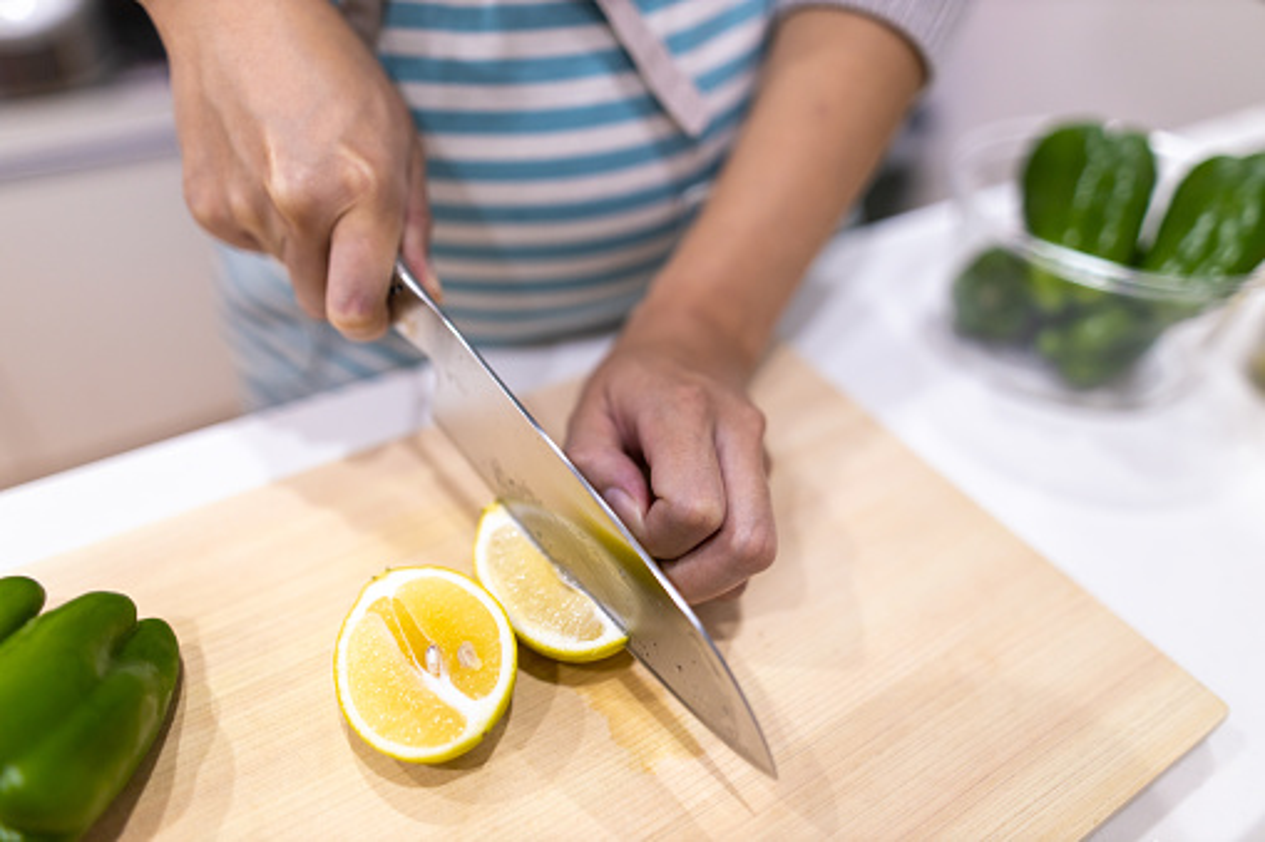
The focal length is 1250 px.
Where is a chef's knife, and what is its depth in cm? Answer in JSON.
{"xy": [572, 525], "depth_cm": 41.4}
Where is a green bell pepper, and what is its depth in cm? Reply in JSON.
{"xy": [1084, 202], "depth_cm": 55.1}
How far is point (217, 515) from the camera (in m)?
0.463
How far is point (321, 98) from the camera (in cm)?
41.8
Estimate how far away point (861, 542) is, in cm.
48.0
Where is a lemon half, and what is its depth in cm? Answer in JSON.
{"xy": [423, 664], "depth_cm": 40.3}
